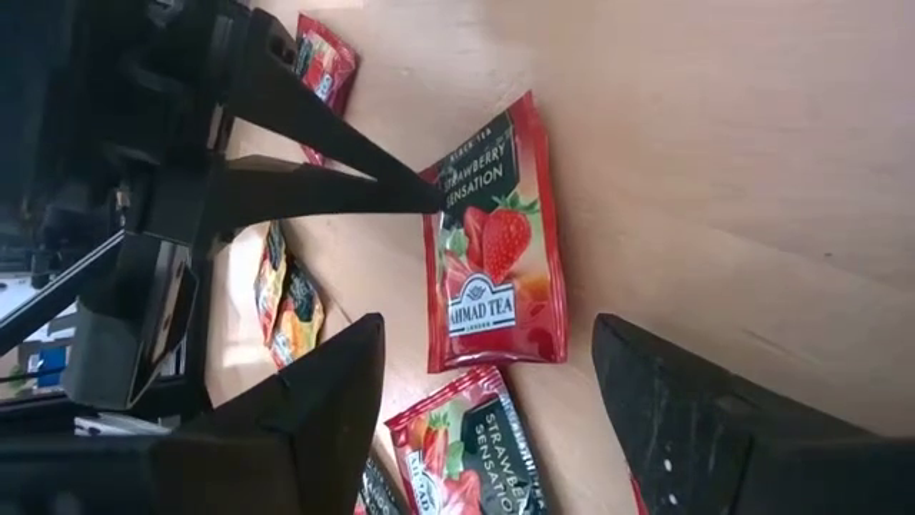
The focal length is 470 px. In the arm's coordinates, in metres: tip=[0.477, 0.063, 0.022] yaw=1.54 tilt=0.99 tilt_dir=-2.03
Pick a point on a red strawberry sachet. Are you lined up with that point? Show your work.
Red strawberry sachet: at (493, 269)
Spot straight below the gripper: (567, 325)
Error right in the image ≈ -0.027 m
Error up in the image ≈ 0.014 m
Image right, in the arm's axes = (cos(yaw), sin(yaw)) = (cos(1.54), sin(1.54)) = (0.031, 1.000)
Image up, in the arm's axes = (-sin(yaw), cos(yaw)) = (-1.000, 0.031)
Move = error right × image right + error up × image up = -0.027 × (0.031, 1.000) + 0.014 × (-1.000, 0.031) = (-0.015, -0.027) m
New position = tip + move = (0.477, 0.063) + (-0.015, -0.027) = (0.462, 0.036) m
Length of the move = √((-0.015)² + (-0.027)²) = 0.031 m
Lined up (within 0.02 m)? 0.031 ≥ 0.02, so no
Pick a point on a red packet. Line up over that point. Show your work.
Red packet: at (329, 59)
Spot straight below the gripper: (567, 325)
Error right in the image ≈ -0.149 m
Error up in the image ≈ 0.118 m
Image right, in the arm's axes = (cos(yaw), sin(yaw)) = (cos(1.54), sin(1.54)) = (0.031, 1.000)
Image up, in the arm's axes = (-sin(yaw), cos(yaw)) = (-1.000, 0.031)
Move = error right × image right + error up × image up = -0.149 × (0.031, 1.000) + 0.118 × (-1.000, 0.031) = (-0.123, -0.145) m
New position = tip + move = (0.477, 0.063) + (-0.123, -0.145) = (0.354, -0.082) m
Length of the move = √((-0.123)² + (-0.145)²) = 0.190 m
Already lined up (within 0.02 m)? 0.190 ≥ 0.02, so no
